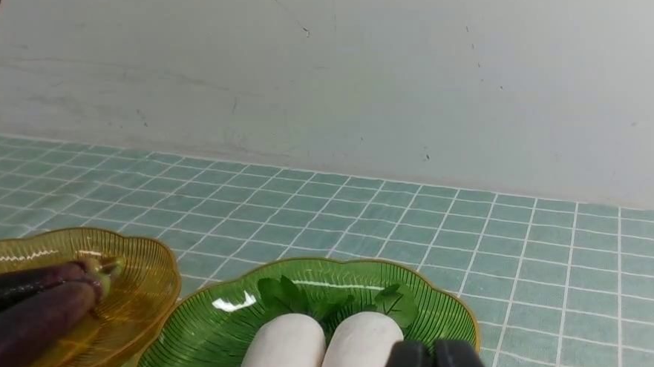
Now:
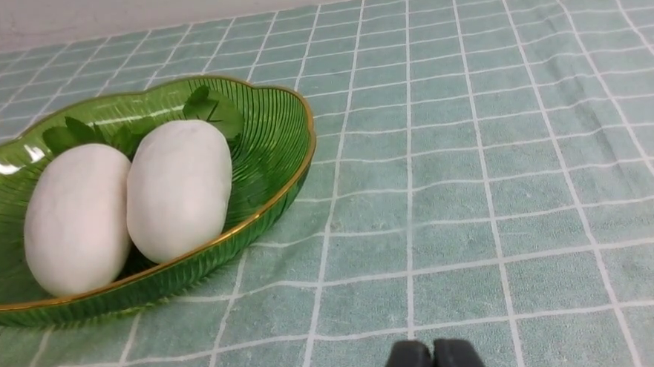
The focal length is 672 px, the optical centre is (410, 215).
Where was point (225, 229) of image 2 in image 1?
out of view
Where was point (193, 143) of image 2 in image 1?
[382, 346]
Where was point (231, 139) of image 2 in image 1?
[403, 327]
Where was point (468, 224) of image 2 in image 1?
out of view
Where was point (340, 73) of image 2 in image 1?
[504, 279]
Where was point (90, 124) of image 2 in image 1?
[296, 282]
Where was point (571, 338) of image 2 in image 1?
out of view
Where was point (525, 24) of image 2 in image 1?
out of view
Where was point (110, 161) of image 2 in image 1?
[313, 337]
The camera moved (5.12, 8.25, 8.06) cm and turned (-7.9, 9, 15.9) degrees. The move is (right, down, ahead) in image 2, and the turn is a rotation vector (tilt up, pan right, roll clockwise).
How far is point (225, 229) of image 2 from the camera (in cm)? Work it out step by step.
Match in image 1: out of view, so can't triangulate
Depth ≈ 40.6 cm
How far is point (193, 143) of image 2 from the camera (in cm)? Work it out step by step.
Match in image 1: (382, 346)
Lens distortion: small
Without the rotation = (382, 346) rotated by (7.9, -9, -15.9) degrees = (302, 271)
Shift in y = 271 - 143 = 128 px
Pixels from centre = 271 - 215 = 56 px
Depth = (focal length * move down - pixels from centre * move ahead) / shift = (672 * 8.25 - 56 * 8.06) / 128 = (5544 - 451.36) / 128 = 5092.64 / 128 = 39.8 cm
